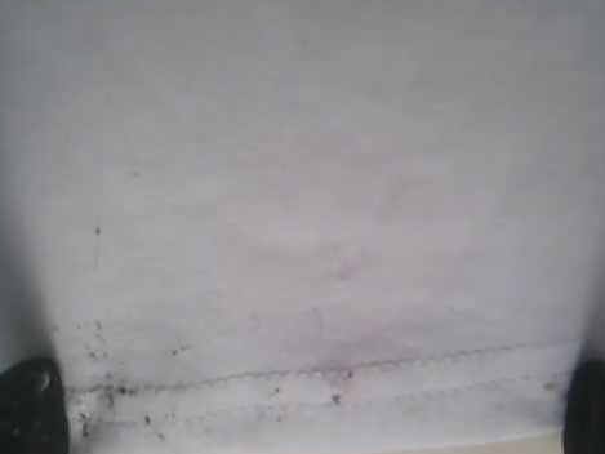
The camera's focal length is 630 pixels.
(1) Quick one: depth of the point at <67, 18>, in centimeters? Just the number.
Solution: 10
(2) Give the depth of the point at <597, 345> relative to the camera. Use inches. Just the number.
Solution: 5
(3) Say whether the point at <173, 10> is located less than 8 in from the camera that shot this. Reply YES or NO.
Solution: YES
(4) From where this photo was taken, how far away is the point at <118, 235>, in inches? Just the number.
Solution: 4
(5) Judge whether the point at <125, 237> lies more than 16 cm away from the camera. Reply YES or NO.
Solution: NO
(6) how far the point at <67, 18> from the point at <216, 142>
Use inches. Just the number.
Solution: 1
